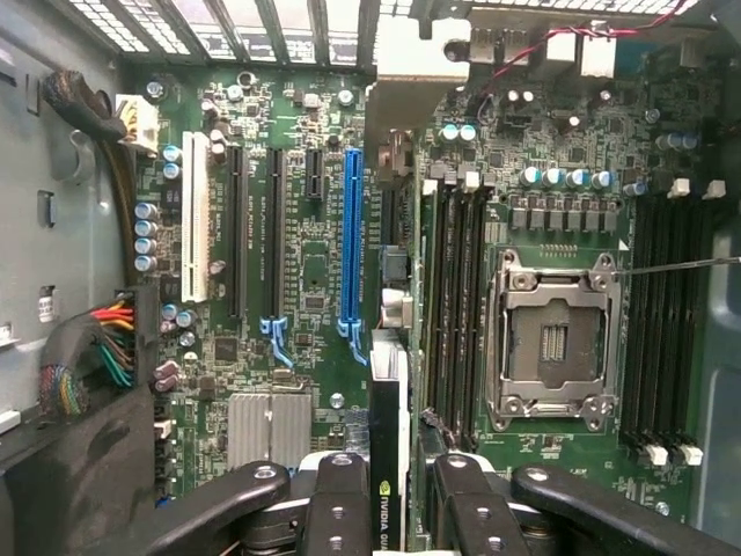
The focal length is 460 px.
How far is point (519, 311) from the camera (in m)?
0.253
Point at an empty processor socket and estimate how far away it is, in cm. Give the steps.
Pixel: (552, 341)
Opposite edges: (548, 417), (555, 268)
Size in pixels = √((555 - 548)² + (417 - 268)²) = 149 px
Real size ≈ 8.4 cm
Distance from the camera = focal length · real size / size in pixels = 460 · 8.4 / 149 = 25.9 cm
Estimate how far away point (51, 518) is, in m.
0.152
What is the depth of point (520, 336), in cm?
25.4
